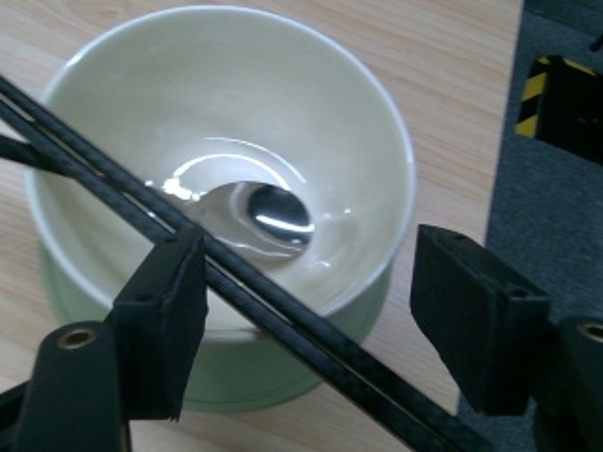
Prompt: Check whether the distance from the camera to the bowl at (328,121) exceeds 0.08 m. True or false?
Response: true

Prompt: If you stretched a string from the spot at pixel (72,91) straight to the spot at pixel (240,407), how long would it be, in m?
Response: 0.131 m

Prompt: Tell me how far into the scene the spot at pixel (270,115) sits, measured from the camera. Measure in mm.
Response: 179 mm

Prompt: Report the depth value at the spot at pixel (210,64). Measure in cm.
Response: 16.1 cm

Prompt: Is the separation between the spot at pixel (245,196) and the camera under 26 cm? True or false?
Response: true

